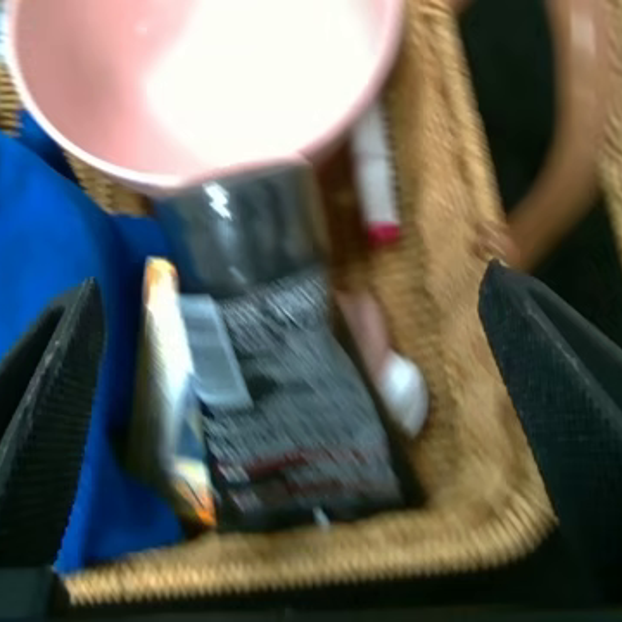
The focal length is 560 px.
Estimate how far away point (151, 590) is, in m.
0.177
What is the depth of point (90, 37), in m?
0.253
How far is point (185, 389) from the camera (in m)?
0.201
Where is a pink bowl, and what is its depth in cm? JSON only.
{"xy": [182, 88], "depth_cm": 26.6}
